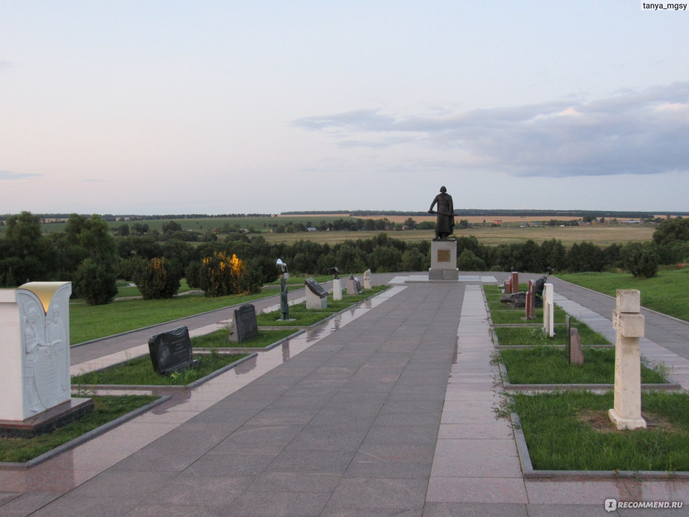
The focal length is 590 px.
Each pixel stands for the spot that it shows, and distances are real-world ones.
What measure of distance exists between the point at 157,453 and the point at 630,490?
4392 mm

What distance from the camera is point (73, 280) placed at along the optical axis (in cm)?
4369

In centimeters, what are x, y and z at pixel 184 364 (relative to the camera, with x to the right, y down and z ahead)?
(-262, 173, 971)

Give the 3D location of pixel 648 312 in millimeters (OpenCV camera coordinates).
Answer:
(8763, 1546, 17078)

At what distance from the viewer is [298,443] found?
6195 mm

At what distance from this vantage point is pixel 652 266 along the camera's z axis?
25.2 meters

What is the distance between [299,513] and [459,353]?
7018 mm

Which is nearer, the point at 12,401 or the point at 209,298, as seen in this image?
the point at 12,401

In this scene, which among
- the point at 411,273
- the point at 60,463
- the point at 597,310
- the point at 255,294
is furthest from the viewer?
the point at 411,273

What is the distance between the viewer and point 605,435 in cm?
596

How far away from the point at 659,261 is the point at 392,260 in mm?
49339

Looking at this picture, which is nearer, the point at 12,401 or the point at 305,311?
the point at 12,401

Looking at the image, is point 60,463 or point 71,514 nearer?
point 71,514

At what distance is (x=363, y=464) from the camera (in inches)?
218

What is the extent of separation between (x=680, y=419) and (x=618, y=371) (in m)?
0.90

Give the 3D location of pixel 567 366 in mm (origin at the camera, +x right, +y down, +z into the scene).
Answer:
(3471, 1677, 9203)

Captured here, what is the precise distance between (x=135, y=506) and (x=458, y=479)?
2706 millimetres

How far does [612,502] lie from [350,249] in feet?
238

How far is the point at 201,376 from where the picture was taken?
934 centimetres

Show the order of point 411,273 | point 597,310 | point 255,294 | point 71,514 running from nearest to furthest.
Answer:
point 71,514 < point 597,310 < point 255,294 < point 411,273

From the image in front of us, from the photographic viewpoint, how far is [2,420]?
643 cm

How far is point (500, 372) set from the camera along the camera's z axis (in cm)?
922

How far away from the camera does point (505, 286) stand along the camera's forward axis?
22.5m
